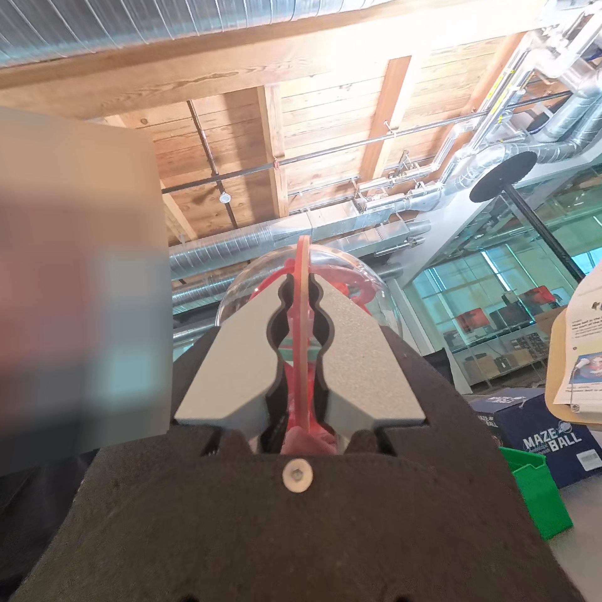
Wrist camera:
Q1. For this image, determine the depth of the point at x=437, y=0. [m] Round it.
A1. Maybe 1.61 m.

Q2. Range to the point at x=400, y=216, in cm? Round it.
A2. Its depth is about 416 cm.

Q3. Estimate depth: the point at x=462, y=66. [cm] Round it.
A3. Roughly 259 cm from the viewpoint.

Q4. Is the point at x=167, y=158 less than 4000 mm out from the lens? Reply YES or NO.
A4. YES

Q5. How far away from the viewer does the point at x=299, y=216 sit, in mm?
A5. Roughly 3229 mm.

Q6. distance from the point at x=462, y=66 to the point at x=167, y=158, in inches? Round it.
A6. Somewhere around 123 in.

